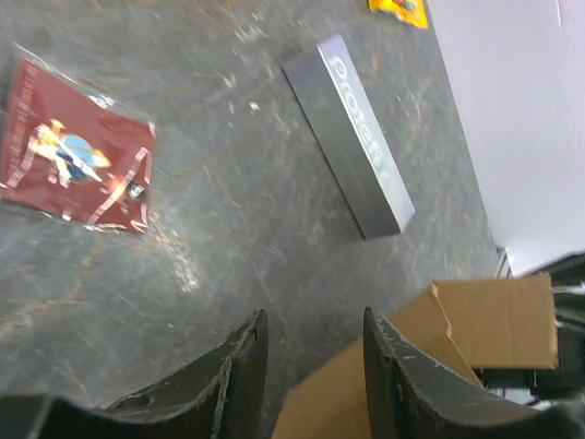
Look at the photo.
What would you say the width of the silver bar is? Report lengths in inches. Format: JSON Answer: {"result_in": 2.1}
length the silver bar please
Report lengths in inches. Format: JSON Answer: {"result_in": 6.5}
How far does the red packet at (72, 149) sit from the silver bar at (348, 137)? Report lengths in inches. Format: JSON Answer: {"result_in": 8.4}
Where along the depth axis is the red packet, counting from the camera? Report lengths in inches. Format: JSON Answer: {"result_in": 7.5}
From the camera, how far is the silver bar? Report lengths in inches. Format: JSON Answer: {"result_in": 13.7}
